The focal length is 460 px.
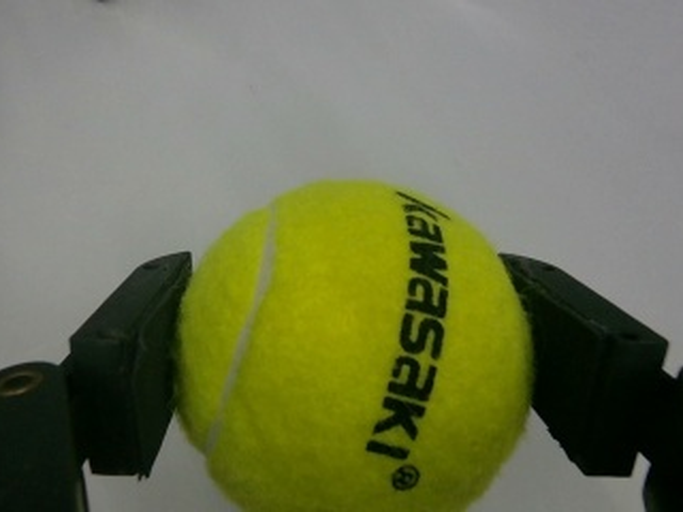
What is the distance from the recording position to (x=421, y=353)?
6.6cm

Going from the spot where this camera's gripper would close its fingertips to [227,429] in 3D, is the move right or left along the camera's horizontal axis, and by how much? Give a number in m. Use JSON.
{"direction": "left", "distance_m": 0.017}

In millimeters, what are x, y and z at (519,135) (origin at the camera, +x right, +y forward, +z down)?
(77, 208, -52)

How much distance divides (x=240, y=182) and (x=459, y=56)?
0.122m

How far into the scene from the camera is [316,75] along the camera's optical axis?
201mm

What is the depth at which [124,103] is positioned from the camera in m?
0.180

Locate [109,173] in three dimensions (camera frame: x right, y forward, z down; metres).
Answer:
(-0.087, 0.167, -0.031)

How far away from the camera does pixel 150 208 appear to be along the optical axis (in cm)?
16.5

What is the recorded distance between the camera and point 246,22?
20.6cm

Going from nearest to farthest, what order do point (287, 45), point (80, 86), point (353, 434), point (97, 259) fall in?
point (353, 434)
point (97, 259)
point (80, 86)
point (287, 45)

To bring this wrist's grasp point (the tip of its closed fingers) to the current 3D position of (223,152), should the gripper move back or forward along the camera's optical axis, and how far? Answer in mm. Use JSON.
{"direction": "forward", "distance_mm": 66}

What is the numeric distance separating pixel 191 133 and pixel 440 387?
0.496ft

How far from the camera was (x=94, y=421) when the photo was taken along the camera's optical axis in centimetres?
6.6

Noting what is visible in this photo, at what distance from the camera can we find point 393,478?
67 mm

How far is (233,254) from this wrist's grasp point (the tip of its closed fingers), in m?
0.043

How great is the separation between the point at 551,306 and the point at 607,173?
15.3 cm

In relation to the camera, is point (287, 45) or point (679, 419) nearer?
point (679, 419)

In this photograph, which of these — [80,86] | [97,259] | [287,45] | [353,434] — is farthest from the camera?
[287,45]

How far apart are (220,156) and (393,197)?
11.6 cm

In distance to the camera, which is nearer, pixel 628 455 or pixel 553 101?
pixel 628 455

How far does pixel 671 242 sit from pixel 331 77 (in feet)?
0.512

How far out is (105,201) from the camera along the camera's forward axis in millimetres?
163

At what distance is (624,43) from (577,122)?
6.3cm

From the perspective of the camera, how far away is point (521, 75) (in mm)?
222

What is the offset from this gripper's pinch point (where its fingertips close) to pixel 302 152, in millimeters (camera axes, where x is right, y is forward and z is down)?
(-16, 73, -50)

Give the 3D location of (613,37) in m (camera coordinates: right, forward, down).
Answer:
(0.135, 0.242, -0.109)

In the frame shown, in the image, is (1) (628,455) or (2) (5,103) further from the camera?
(2) (5,103)
